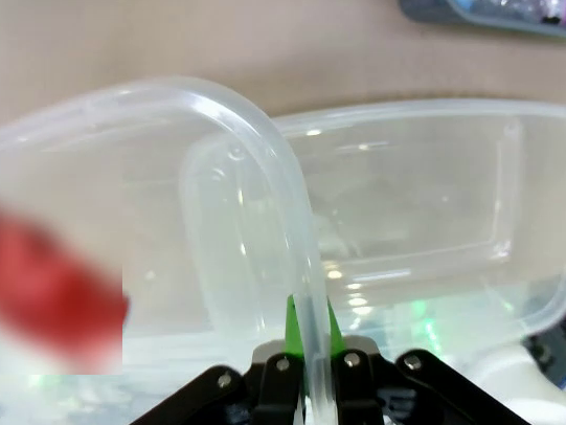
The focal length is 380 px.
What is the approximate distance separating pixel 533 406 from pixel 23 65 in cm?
65.6

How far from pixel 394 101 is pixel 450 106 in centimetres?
5.4

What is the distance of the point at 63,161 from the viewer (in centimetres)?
32.3

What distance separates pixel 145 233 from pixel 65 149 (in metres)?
0.116

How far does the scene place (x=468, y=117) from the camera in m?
0.316

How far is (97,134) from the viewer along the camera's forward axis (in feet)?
1.034

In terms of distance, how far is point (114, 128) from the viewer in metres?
0.314

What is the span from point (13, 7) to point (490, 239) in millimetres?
557

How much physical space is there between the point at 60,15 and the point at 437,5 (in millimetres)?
330

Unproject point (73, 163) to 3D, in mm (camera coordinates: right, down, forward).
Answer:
(-200, -48, 324)

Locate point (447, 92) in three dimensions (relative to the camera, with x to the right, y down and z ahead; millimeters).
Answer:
(147, -111, 311)

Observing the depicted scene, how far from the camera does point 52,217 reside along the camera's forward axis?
1.118 ft

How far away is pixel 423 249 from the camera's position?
1.200 feet

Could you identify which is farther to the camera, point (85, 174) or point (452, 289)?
point (452, 289)

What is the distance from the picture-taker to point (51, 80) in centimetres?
30.5

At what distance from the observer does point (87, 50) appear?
0.973ft

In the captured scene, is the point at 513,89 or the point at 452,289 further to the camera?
the point at 452,289

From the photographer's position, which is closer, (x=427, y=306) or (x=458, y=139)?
(x=458, y=139)

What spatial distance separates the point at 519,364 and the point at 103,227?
50.6 centimetres

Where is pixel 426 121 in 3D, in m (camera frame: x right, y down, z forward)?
(0.128, -0.083, 0.320)

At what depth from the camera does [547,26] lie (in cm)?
23.1
